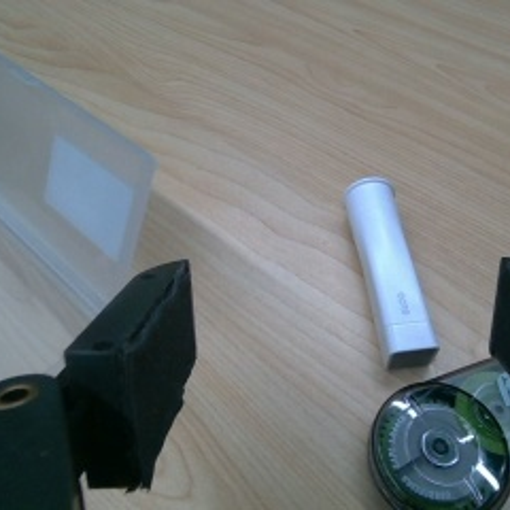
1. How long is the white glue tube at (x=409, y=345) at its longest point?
8.9 centimetres
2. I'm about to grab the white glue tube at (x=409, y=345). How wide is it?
2.1 centimetres
